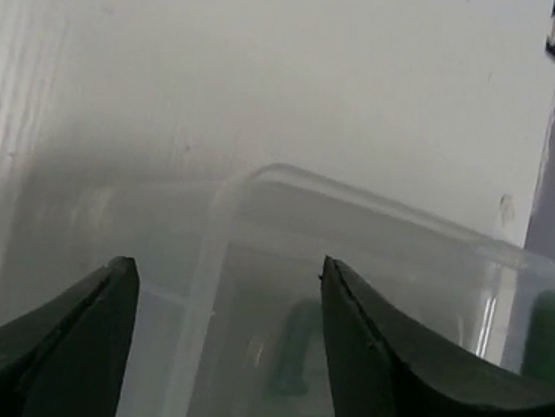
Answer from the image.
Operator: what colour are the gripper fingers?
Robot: black
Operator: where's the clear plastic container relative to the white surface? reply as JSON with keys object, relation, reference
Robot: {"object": "clear plastic container", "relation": "on", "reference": "white surface"}
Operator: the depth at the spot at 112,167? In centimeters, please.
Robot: That's 25.9 cm.
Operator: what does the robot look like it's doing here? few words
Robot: reaching toward a plastic container
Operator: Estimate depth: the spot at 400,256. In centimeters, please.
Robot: About 42.0 cm from the camera.
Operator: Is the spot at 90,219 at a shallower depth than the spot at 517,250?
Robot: yep
